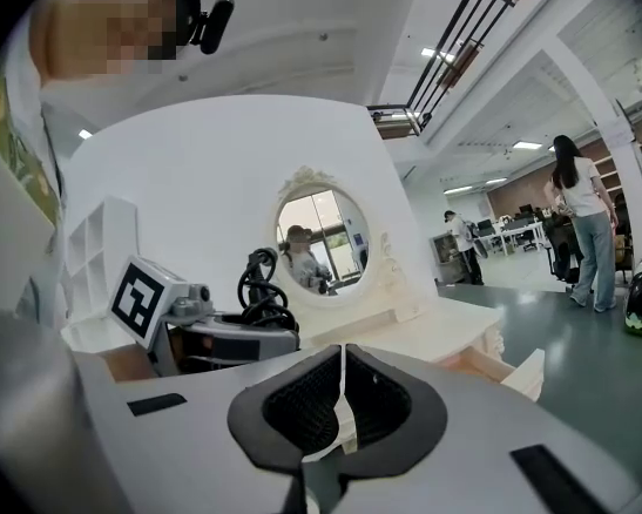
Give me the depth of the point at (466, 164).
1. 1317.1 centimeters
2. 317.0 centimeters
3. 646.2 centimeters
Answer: 2
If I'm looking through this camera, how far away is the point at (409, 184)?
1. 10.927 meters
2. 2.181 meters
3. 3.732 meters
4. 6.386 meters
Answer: 3
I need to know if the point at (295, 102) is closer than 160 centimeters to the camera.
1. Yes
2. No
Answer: 1
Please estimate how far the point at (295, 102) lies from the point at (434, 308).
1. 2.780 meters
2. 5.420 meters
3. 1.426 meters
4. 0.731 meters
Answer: 3
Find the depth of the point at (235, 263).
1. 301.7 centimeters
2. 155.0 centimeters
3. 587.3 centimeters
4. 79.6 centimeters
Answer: 4
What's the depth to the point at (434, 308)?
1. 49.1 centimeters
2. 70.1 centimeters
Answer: 2
